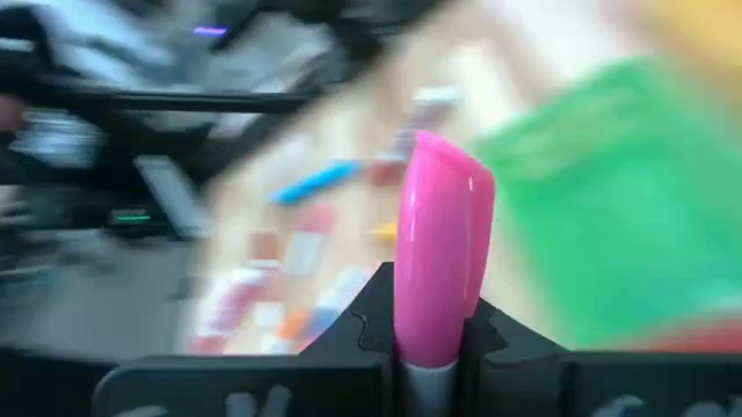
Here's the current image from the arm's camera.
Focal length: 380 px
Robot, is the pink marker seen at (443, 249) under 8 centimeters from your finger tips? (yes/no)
Yes.
